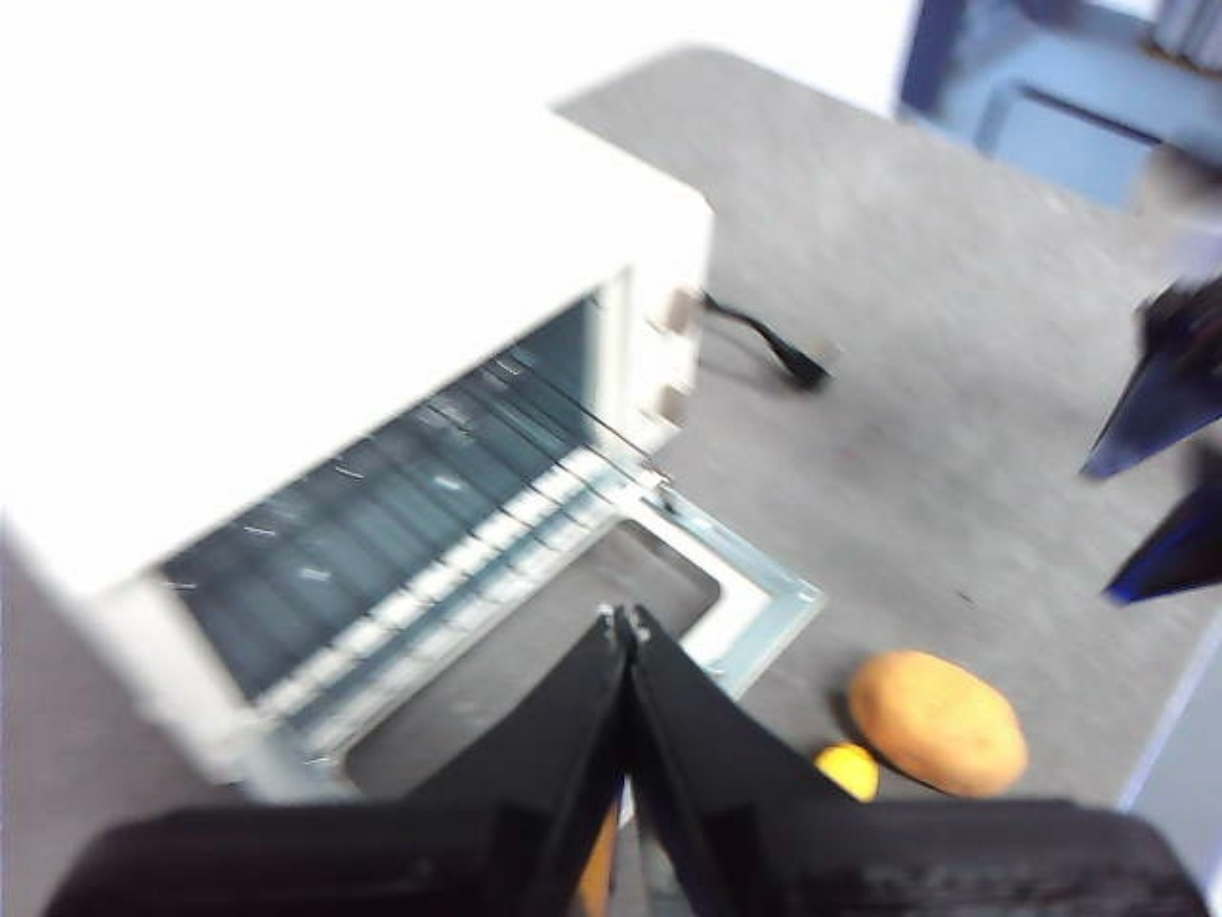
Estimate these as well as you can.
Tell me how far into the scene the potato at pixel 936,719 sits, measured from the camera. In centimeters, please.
45.3 cm.
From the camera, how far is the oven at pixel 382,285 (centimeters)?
43.0 cm.
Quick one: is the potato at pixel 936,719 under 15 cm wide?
Yes.
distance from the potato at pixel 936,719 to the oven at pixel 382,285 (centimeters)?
35.9 cm.
